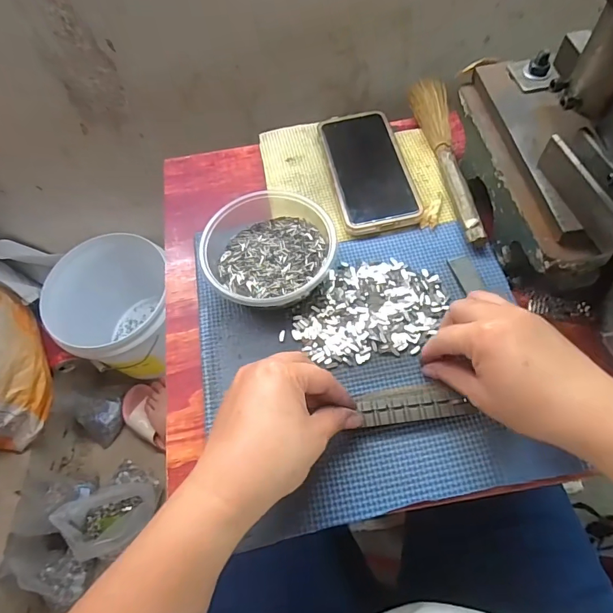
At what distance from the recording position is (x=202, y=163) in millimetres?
488

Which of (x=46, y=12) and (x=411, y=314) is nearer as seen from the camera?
(x=411, y=314)

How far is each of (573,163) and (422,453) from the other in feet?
0.78

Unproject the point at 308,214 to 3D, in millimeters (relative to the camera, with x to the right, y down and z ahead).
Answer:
(2, -83, 386)

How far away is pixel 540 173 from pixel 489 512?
12.69 inches

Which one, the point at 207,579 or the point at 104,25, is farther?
the point at 104,25

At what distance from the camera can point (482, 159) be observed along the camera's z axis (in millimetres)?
380

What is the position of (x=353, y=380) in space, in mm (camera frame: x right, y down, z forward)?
(38, 60, 345)

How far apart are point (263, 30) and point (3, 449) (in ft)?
2.86

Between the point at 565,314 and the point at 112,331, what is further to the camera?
the point at 112,331

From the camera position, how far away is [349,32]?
1.839 feet

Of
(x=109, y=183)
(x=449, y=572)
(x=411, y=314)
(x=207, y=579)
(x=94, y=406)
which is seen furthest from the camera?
(x=94, y=406)

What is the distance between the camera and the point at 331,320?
36.4 cm

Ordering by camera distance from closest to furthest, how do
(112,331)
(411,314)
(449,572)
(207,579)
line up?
(207,579) < (411,314) < (449,572) < (112,331)

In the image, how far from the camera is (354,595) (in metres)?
0.41

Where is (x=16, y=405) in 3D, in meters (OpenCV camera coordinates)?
(-0.538, 0.184, 0.793)

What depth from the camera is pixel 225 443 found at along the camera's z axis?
0.24 metres

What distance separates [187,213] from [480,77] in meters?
0.32

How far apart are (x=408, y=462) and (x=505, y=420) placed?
0.276ft

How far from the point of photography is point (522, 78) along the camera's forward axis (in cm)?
38.5

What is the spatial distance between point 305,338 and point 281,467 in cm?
13.6

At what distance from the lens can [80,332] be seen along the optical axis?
1011 mm

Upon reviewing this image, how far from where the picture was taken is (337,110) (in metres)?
0.65
